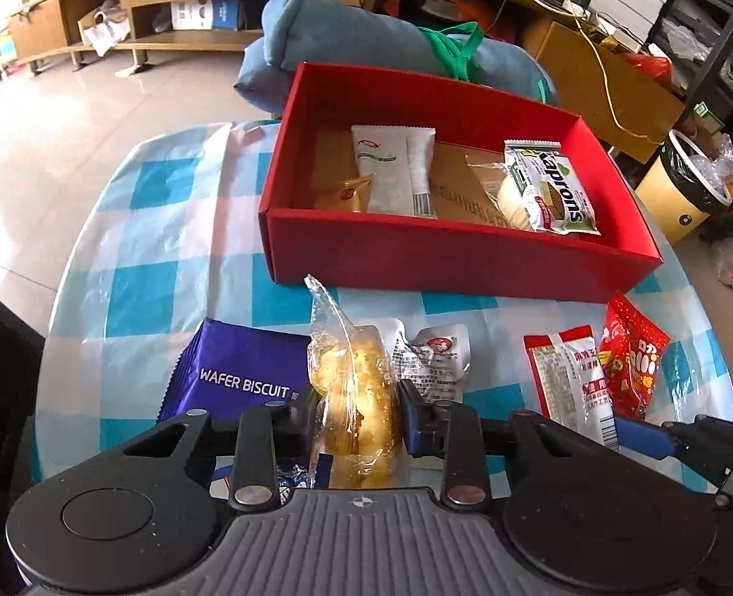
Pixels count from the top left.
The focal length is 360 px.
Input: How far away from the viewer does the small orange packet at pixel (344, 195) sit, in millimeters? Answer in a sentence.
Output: Relative to the camera, the small orange packet at pixel (344, 195) sits at a depth of 237 millimeters.
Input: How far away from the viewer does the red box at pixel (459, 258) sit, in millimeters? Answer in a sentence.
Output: Relative to the camera, the red box at pixel (459, 258) sits at a depth of 204 millimeters.
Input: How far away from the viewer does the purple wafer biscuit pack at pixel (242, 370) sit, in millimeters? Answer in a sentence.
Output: Relative to the camera, the purple wafer biscuit pack at pixel (242, 370) sits at a depth of 175 millimeters.
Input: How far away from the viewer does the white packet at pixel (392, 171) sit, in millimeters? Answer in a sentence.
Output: Relative to the camera, the white packet at pixel (392, 171) sits at a depth of 257 millimeters.
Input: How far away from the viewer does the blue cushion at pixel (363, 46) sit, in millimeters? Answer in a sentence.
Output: Relative to the camera, the blue cushion at pixel (363, 46) sits at a depth of 271 millimeters.
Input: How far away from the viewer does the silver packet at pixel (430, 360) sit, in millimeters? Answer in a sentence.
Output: Relative to the camera, the silver packet at pixel (430, 360) sits at a depth of 199 millimeters.
